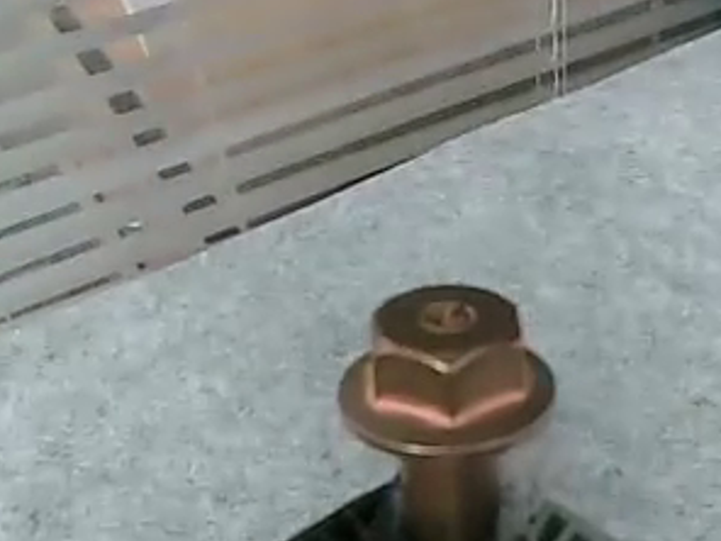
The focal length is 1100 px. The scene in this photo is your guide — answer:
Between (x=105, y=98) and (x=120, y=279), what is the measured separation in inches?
3.45

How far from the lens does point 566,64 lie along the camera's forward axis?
596mm

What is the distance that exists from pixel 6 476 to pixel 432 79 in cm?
27.5

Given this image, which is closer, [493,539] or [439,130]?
[493,539]

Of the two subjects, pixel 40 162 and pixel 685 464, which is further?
pixel 40 162

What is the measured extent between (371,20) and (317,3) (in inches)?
1.20

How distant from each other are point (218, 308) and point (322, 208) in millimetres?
75

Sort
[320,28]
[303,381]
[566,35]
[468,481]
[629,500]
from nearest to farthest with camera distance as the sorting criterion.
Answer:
[468,481] → [629,500] → [303,381] → [320,28] → [566,35]

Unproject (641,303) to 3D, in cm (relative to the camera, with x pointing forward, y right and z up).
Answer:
(44.2, 11.5, -1.3)

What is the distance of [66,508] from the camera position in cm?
41.0

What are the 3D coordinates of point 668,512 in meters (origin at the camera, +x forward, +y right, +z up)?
(0.367, 0.106, -0.083)

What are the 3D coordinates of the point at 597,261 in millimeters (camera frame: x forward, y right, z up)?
(464, 101, 4)

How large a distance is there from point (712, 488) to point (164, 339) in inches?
9.10

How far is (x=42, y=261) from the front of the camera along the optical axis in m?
0.503

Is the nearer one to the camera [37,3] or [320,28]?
[37,3]

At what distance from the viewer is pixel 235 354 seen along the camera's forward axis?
0.456 metres

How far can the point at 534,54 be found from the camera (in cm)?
58.0

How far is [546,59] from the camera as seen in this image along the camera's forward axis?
0.587m

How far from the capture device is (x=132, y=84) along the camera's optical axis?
1.583ft

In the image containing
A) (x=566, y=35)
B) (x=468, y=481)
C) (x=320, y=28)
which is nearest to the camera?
(x=468, y=481)

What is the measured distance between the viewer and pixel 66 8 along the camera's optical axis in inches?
17.84

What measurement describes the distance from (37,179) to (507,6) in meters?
0.241

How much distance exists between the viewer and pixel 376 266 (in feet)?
1.588
